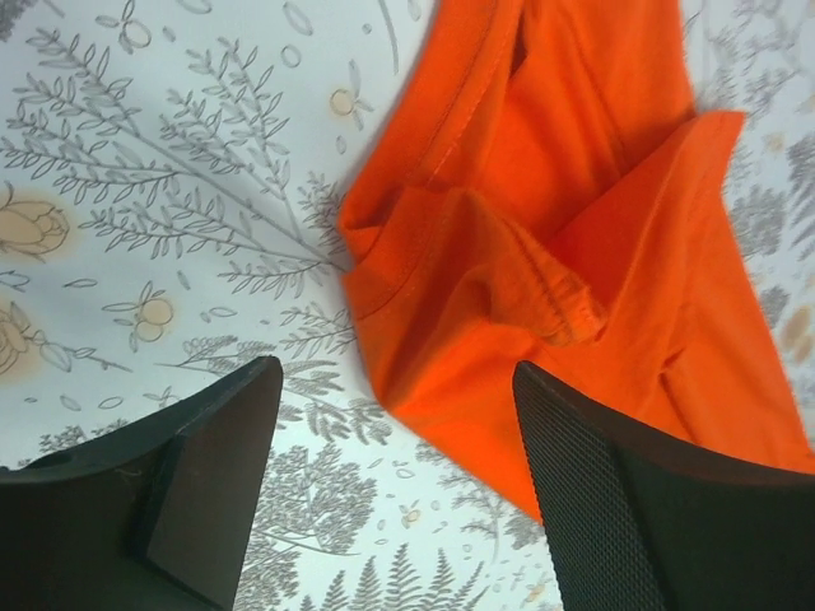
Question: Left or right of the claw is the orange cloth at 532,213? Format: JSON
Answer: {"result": "right"}

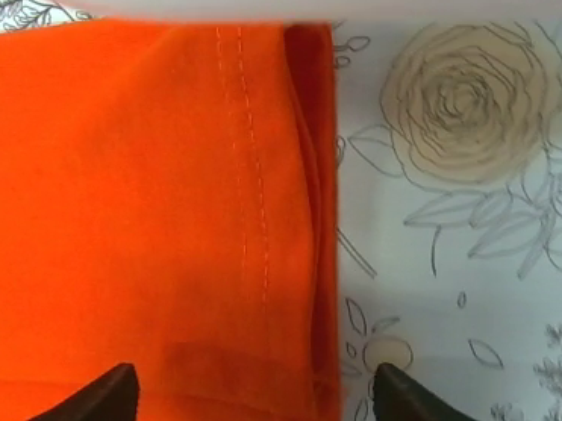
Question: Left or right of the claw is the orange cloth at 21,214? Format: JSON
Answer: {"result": "left"}

